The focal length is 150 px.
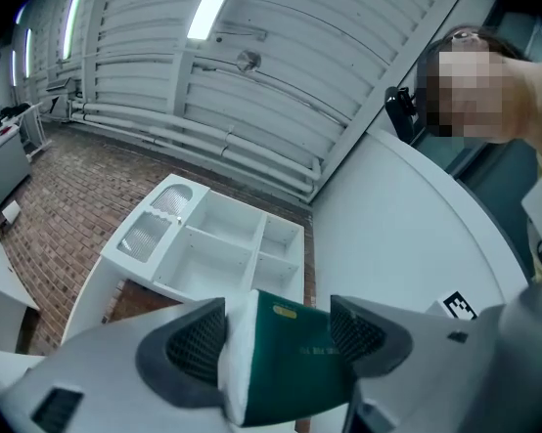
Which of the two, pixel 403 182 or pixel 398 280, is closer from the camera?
pixel 398 280

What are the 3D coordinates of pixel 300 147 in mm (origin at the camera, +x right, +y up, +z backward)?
(352, 847, -1689)

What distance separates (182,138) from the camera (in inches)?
53.14

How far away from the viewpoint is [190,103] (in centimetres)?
143.6

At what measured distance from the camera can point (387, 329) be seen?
0.119 ft

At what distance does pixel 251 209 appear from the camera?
1021 millimetres

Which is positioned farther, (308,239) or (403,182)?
(308,239)

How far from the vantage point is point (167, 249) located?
0.601 metres

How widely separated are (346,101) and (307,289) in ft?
6.291

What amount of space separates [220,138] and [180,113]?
0.793 meters

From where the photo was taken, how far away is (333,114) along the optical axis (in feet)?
4.458

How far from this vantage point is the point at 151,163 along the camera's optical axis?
134.6cm

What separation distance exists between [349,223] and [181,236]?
1179 mm

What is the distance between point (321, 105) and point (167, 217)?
66.90 inches

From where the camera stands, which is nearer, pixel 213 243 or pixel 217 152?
pixel 213 243

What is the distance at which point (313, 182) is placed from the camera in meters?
1.643

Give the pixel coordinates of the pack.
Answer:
(293, 369)

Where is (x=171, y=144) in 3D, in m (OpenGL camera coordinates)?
(-1.126, 0.834, -1.438)
